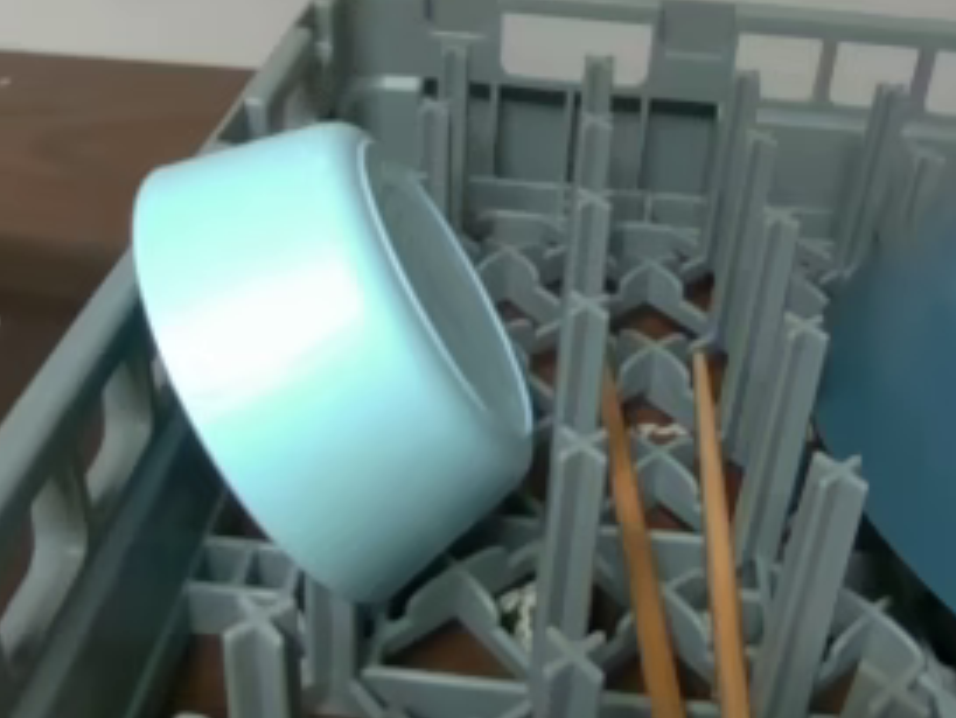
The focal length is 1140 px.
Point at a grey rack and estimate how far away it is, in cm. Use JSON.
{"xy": [639, 187], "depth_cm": 48.6}
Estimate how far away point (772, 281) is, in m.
0.329
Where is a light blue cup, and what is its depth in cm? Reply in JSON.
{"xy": [327, 327], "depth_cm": 23.1}
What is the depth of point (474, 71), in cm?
47.1
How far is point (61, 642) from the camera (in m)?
0.225
